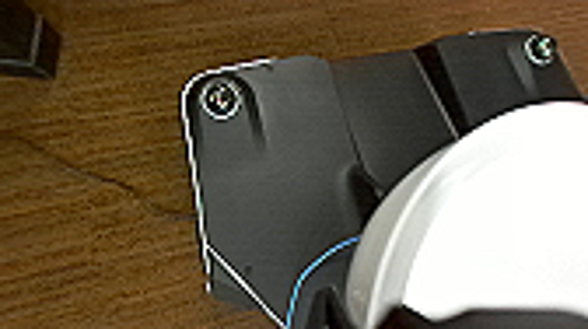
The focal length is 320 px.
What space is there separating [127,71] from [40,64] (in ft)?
0.578

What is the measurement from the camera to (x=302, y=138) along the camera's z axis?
45.2cm

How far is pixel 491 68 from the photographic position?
0.529 metres

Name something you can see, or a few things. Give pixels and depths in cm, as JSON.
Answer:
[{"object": "white bowl", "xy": [491, 218], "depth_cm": 15.2}]

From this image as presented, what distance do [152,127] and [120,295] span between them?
0.359 metres

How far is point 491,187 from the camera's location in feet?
0.499

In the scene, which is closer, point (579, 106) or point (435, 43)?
point (579, 106)

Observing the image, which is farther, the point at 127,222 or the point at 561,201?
the point at 127,222

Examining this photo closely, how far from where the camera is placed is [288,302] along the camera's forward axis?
38.0 centimetres

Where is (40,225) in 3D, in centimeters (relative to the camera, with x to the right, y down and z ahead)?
(-51.2, 12.4, 64.0)

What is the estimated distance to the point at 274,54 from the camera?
779 millimetres

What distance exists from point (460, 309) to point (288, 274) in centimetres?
26.7

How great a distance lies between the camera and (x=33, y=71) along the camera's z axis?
26.54 inches

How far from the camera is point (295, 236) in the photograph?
40.6 centimetres

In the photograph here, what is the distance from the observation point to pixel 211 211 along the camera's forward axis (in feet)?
1.339

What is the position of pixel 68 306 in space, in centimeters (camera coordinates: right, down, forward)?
(-43.3, 27.2, 60.8)

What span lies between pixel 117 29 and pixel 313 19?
0.446m

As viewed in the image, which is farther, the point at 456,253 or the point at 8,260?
the point at 8,260
